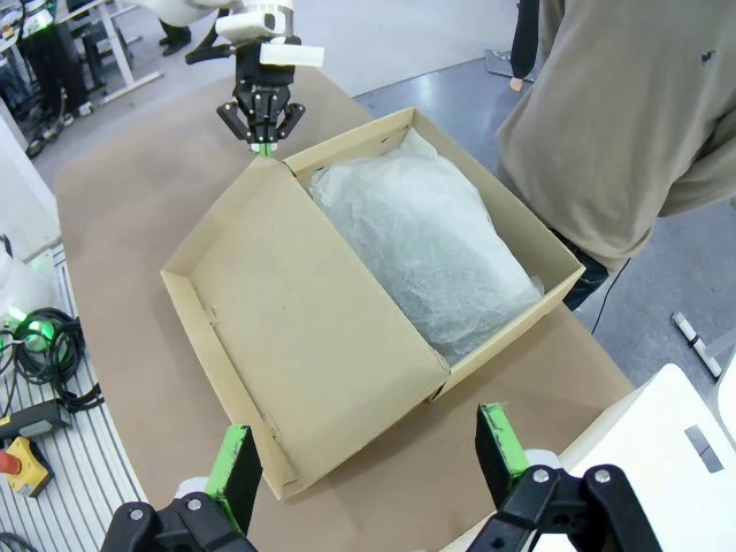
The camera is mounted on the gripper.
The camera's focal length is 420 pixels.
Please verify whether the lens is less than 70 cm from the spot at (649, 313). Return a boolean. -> false
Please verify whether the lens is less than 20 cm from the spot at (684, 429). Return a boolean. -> false
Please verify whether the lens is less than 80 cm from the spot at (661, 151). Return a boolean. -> true
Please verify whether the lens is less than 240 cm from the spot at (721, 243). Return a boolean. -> true
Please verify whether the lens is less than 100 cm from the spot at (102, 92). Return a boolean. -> false
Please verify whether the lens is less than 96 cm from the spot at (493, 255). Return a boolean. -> true
